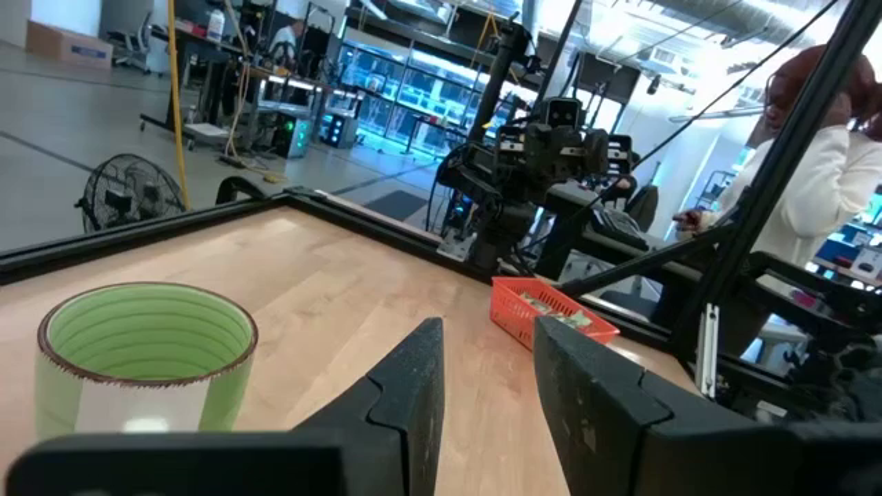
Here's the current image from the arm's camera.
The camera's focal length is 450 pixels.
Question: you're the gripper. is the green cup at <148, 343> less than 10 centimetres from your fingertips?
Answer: no

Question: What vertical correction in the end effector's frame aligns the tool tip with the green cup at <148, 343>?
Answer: down 7.3 centimetres

